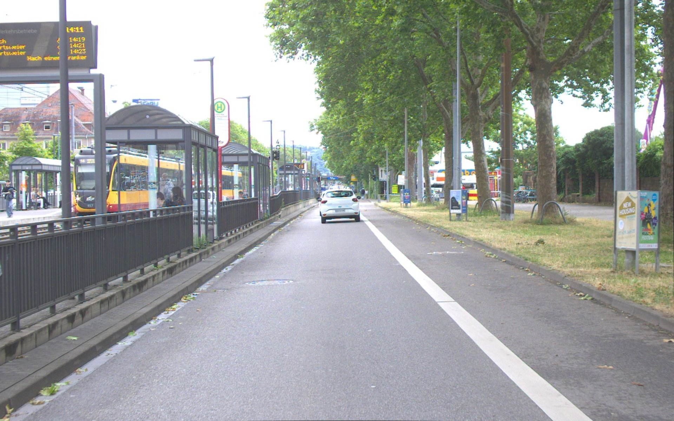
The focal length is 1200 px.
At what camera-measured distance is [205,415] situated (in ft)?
26.8

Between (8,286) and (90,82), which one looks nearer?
(8,286)

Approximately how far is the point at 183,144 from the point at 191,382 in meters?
19.1

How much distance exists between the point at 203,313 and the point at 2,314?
16.7 feet

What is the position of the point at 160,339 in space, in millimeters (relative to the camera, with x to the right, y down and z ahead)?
(-1806, 1374, 12492)

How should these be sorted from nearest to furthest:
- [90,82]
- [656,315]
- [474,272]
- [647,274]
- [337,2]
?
[656,315] → [90,82] → [647,274] → [474,272] → [337,2]

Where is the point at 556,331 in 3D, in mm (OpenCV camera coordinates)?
(2254, 1264, 12231)

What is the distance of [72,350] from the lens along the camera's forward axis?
1077 centimetres

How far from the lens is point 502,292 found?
1642cm

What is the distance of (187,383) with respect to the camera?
9522 mm

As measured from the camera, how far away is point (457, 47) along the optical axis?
4949 cm

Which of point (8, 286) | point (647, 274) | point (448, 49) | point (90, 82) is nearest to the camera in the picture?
point (8, 286)

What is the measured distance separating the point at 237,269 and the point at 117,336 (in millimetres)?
10908

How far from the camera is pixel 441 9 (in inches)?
2071

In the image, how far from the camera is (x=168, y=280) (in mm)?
18360

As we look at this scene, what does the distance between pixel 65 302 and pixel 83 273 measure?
0.99m

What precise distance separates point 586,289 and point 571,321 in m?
3.58

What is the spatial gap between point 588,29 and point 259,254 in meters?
20.8

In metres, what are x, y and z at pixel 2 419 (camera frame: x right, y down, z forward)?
(-2.16, 1.38, 7.84)

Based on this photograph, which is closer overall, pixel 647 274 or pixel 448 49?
pixel 647 274

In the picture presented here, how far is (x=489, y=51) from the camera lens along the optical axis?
48.2m

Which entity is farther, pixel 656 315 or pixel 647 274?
pixel 647 274

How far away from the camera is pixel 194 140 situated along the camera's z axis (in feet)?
84.2
